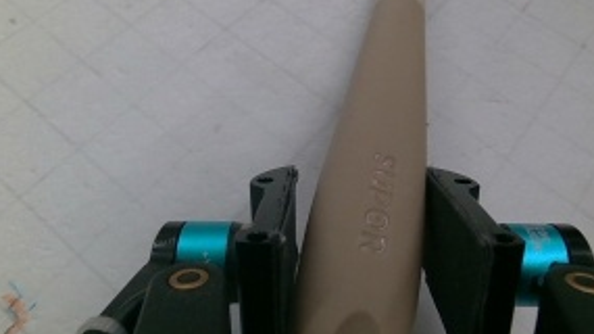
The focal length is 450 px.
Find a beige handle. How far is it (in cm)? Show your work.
Location: (361, 249)
Opposite edges: (322, 178), (424, 190)
Span in the image = √((424 - 322)² + (190 - 178)²) = 103 px
True span ≈ 2.1 cm
Distance = focal length · true span / span in the image = 450 · 2.1 / 103 = 9.2 cm
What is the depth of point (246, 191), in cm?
12.6
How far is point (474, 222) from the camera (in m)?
0.077
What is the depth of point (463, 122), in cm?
14.1
